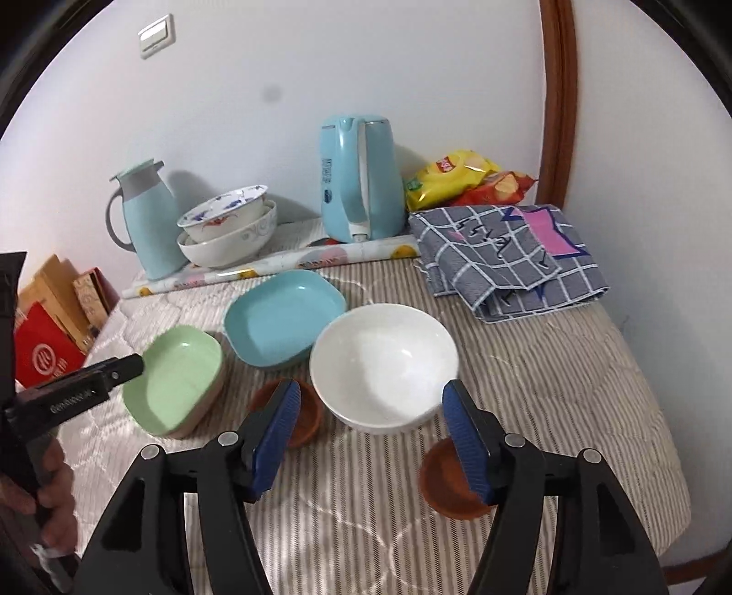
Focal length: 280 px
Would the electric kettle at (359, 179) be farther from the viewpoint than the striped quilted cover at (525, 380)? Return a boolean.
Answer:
true
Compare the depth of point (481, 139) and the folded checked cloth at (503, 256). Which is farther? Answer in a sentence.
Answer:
Comparing how far point (481, 139) and the folded checked cloth at (503, 256) are from the camera, the farther is point (481, 139).
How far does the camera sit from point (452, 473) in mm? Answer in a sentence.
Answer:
Point (452, 473) lies at roughly 197 millimetres from the camera.
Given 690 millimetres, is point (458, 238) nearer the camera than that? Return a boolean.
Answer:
true
